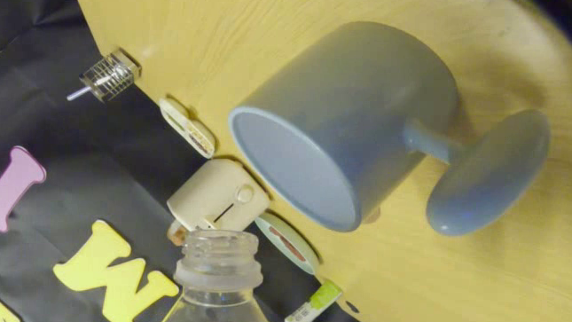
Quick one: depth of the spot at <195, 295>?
~9.1cm
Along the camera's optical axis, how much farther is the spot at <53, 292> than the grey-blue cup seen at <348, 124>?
~46.5cm
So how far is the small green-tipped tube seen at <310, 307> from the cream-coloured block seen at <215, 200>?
~39.6cm
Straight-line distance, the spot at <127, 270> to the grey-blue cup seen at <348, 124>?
~83.5cm
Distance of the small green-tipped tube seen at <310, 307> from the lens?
~60.7cm
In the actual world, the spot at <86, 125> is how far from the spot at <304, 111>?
~79.3cm
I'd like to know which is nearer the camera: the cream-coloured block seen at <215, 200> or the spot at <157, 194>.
the cream-coloured block seen at <215, 200>
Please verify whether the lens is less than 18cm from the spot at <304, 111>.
yes
